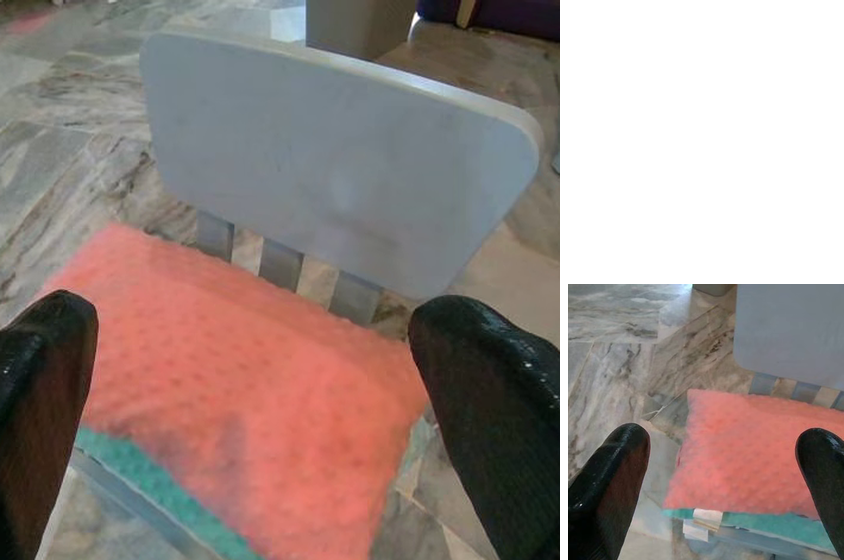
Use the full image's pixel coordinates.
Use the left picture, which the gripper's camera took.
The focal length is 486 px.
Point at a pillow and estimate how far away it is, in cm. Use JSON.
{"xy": [251, 381], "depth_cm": 41.6}
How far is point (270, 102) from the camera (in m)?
0.436
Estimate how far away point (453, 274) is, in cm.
42.7
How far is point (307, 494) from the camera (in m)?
0.373
